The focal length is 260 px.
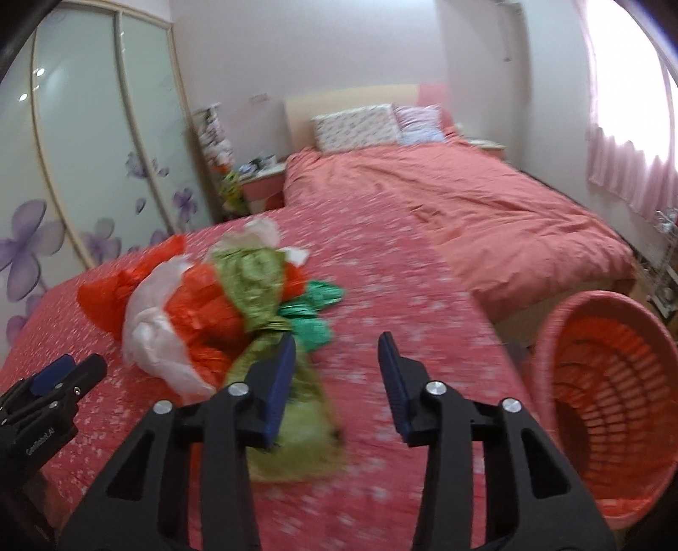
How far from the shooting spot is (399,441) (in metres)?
0.140

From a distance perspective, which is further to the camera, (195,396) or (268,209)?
(268,209)

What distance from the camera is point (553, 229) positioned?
0.691 m

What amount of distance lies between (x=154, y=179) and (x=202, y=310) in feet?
5.687

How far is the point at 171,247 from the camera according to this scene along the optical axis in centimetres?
29.5

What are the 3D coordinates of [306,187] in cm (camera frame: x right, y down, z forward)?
(-17.4, -49.7, 138.8)

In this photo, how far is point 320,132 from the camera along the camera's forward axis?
1861 mm

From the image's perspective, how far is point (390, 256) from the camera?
0.977ft

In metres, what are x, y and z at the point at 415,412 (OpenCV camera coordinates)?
(0.024, 0.041, 0.070)

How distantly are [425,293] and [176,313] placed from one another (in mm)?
232

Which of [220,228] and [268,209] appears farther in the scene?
[268,209]

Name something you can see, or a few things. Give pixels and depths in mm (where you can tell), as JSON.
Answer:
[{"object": "bright green bag", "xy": [314, 314], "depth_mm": 211}, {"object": "orange basket", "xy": [610, 382]}, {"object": "olive-green bag", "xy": [254, 271], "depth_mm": 219}, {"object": "salmon quilt", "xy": [487, 212], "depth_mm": 871}]

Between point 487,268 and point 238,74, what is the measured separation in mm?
2405

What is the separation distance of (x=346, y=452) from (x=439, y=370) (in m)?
0.090

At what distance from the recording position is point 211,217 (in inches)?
87.74

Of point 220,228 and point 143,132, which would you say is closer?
point 220,228

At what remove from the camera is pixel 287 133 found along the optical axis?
2.058 metres

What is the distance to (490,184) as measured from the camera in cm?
109.6
